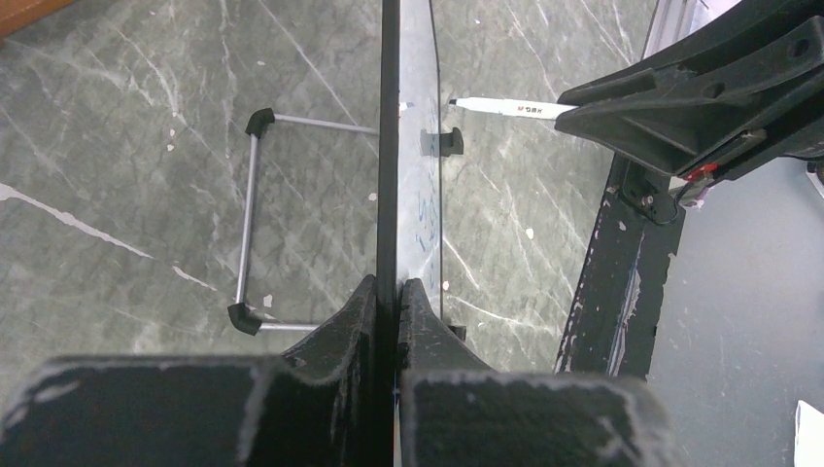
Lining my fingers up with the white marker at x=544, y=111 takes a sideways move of 3.4 inches right.
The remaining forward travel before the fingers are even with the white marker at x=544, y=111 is 5.5 inches.
